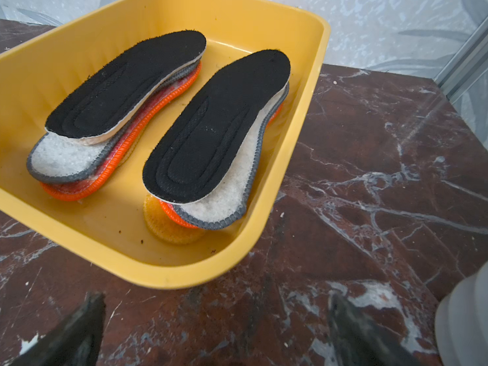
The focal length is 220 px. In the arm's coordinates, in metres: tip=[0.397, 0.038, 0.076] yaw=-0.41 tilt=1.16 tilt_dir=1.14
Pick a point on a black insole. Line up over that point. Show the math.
Black insole: at (189, 161)
Going straight down, the gripper lands at: (210, 328)
Error right in the image ≈ -0.020 m
Error up in the image ≈ 0.101 m
Image right, in the arm's axes = (cos(yaw), sin(yaw)) = (cos(-0.41), sin(-0.41)) = (0.917, -0.399)
Image up, in the arm's axes = (-sin(yaw), cos(yaw)) = (0.399, 0.917)
Move = error right · image right + error up · image up = -0.020 · (0.917, -0.399) + 0.101 · (0.399, 0.917) = (0.022, 0.101) m
Goal = tip + move = (0.397, 0.038) + (0.022, 0.101) = (0.419, 0.139) m
Length of the move = √(0.022² + 0.101²) = 0.103 m
Lined up to begin with (within 0.02 m)? 0.103 ≥ 0.02, so no
